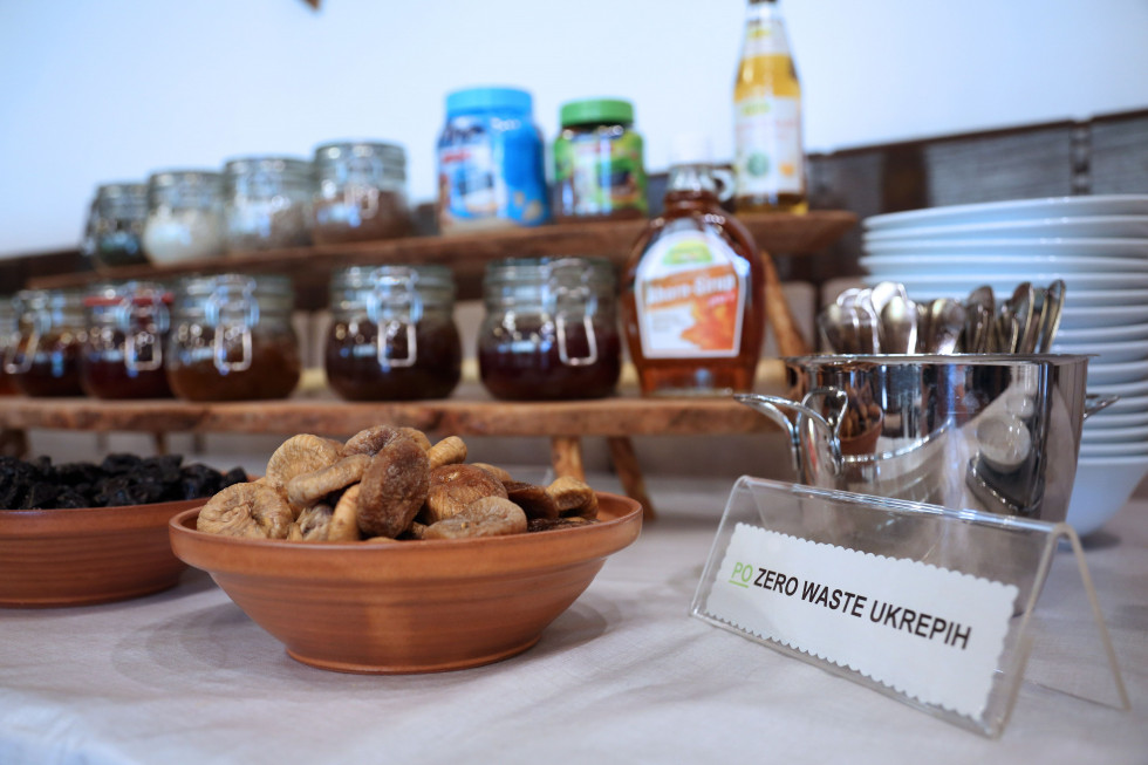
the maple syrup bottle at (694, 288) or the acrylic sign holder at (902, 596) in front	The acrylic sign holder.
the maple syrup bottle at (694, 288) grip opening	0.102 m.
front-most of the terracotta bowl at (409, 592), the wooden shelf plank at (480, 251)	The terracotta bowl.
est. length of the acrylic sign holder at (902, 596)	0.191 m.
